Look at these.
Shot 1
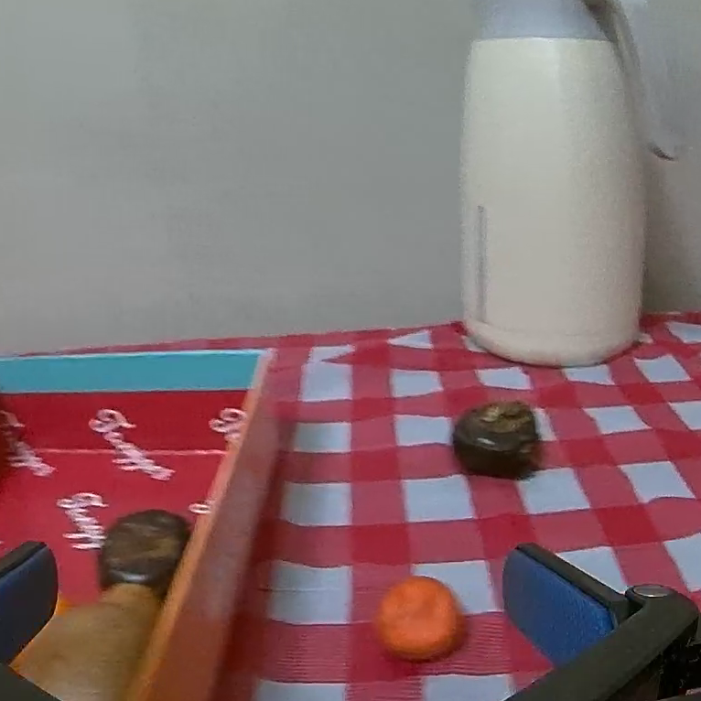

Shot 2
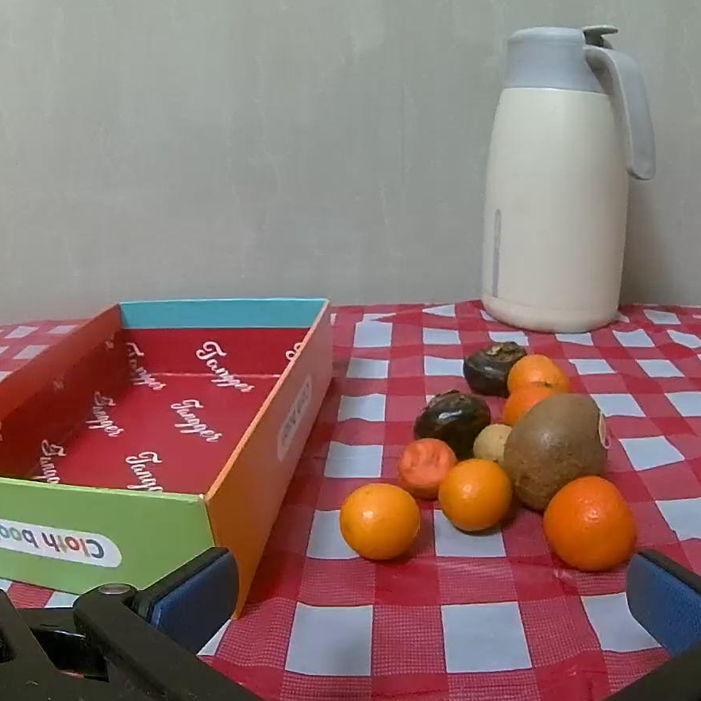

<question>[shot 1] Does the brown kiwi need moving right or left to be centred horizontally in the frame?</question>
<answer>right</answer>
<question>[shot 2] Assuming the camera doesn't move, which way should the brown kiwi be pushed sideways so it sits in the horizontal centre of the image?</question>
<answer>left</answer>
